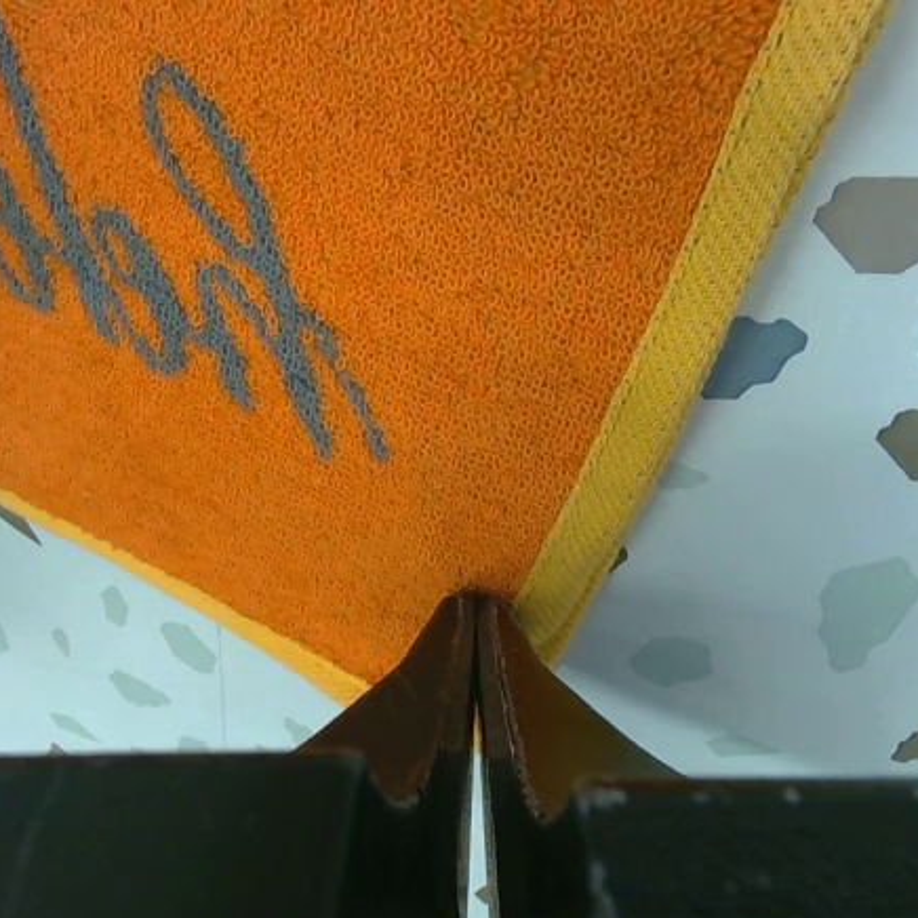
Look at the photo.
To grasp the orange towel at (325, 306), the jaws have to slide left.
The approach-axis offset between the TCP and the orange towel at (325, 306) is 0.025 m.
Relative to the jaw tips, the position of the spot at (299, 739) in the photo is lower.
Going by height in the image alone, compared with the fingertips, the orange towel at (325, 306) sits higher.
